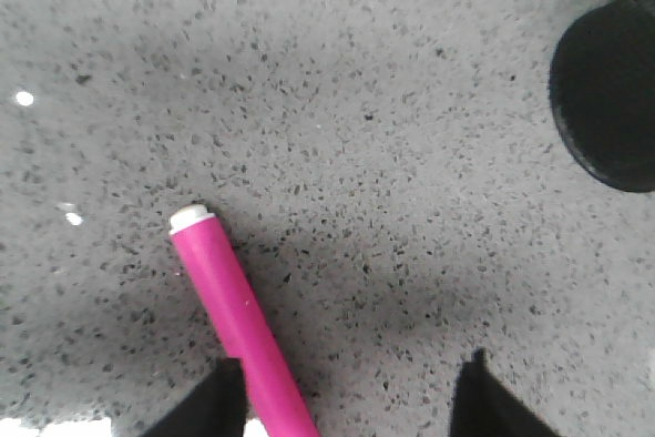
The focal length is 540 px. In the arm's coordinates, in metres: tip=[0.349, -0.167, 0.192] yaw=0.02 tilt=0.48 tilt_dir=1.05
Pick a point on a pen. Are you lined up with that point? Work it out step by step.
Pen: at (249, 349)
Spot straight below the gripper: (288, 344)
Error right in the picture ~ -0.015 m
Error up in the picture ~ 0.000 m
Picture right, in the arm's axes = (cos(yaw), sin(yaw)) = (cos(0.02), sin(0.02)) = (1.000, 0.020)
Picture up, in the arm's axes = (-sin(yaw), cos(yaw)) = (-0.020, 1.000)
Move = error right * picture right + error up * picture up = -0.015 * (1.000, 0.020) + 0.000 * (-0.020, 1.000) = (-0.015, 0.000) m
Target = tip + move = (0.349, -0.167) + (-0.015, 0.000) = (0.334, -0.167) m
Distance to move = sqrt((-0.015)**2 + 0.000**2) = 0.015 m
Lined up (within 0.02 m)? 0.015 < 0.02, so yes
